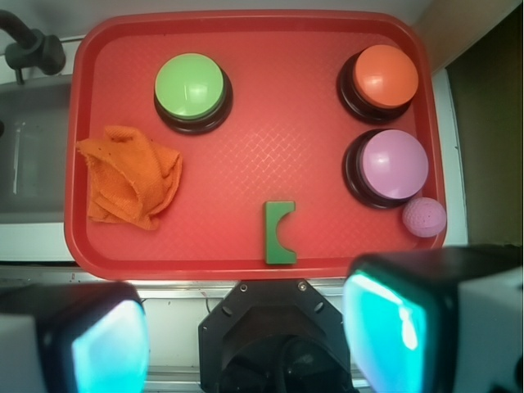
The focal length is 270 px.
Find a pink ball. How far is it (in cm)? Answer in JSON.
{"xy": [423, 217], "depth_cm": 26.5}
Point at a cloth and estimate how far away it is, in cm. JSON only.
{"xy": [131, 177], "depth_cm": 27.0}
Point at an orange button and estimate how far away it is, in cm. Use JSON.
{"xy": [386, 74], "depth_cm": 27.7}
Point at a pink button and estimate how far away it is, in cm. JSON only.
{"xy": [394, 164], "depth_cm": 26.2}
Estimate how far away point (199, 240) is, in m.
0.296
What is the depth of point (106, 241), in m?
0.296
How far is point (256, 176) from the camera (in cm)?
30.1
